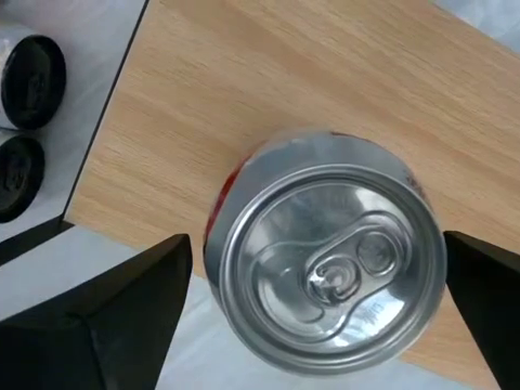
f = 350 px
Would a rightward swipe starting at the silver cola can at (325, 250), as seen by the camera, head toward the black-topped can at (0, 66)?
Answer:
no
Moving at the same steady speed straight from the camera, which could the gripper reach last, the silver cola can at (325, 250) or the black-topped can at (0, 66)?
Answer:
the black-topped can
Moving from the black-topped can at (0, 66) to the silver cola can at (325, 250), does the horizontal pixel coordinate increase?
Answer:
yes
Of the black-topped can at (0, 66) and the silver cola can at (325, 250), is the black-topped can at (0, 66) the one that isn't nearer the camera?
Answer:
yes
